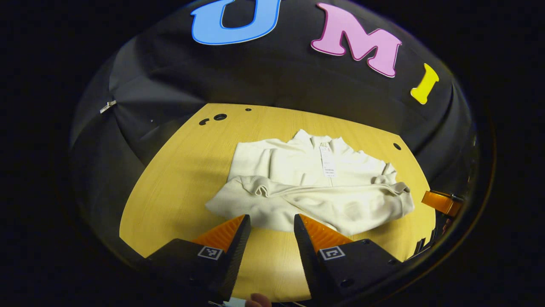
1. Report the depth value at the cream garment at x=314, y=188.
About 29.1 cm.
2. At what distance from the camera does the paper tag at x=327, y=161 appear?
About 36.1 cm.
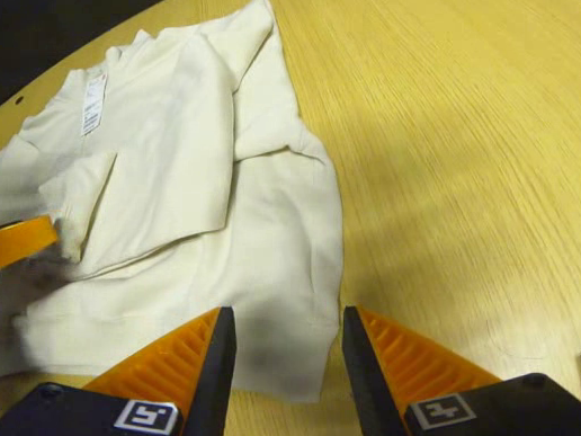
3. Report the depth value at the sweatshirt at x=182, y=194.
About 25.5 cm.
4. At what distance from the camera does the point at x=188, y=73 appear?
About 29.1 cm.
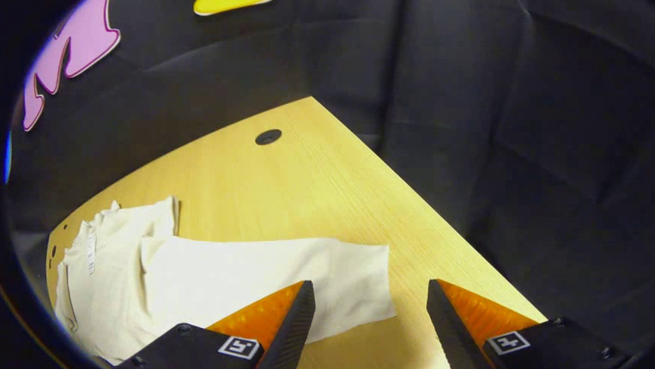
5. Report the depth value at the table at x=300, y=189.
About 33.6 cm.
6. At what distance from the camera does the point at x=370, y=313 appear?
About 19.1 cm.
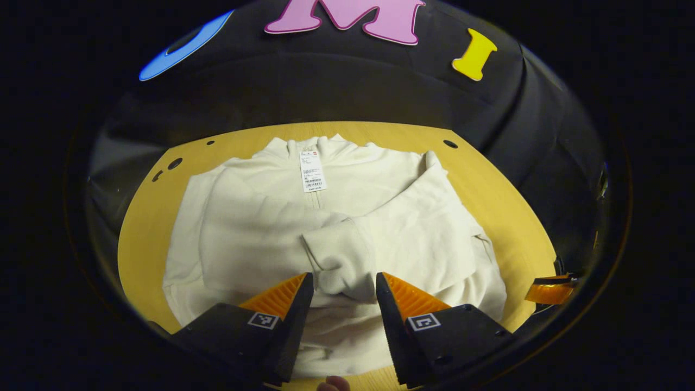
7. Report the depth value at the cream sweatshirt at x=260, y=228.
About 20.6 cm.
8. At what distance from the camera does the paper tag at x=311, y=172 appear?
About 29.1 cm.
